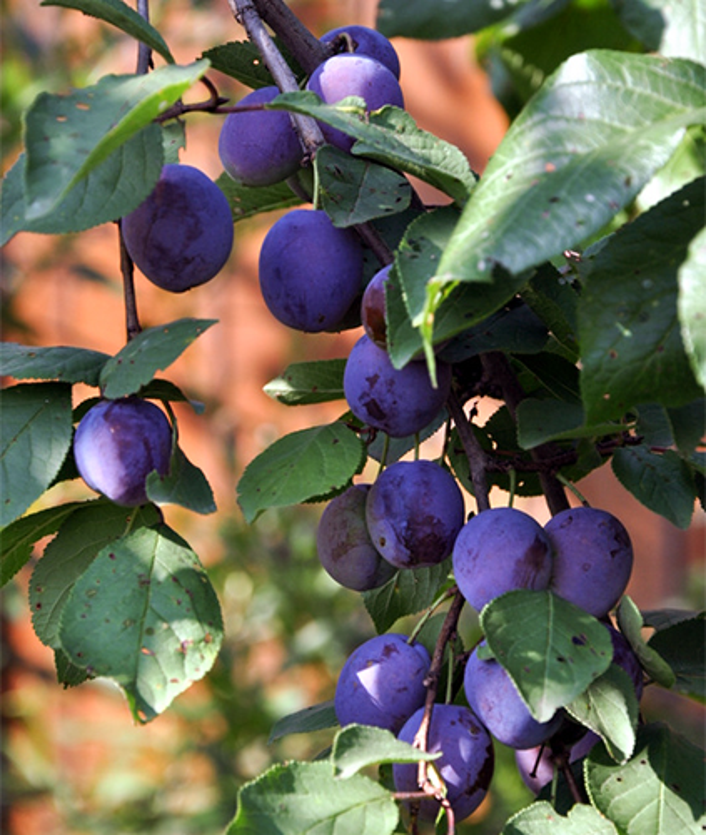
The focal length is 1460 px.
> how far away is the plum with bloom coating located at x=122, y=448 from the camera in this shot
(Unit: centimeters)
approx. 47.5 cm
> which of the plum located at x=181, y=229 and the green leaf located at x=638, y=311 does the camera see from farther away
the plum
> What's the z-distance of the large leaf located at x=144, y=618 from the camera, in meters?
approx. 0.467 m
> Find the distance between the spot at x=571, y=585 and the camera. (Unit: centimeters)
approx. 47.3 cm
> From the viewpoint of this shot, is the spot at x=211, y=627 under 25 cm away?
nope
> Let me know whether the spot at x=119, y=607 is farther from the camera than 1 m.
nope
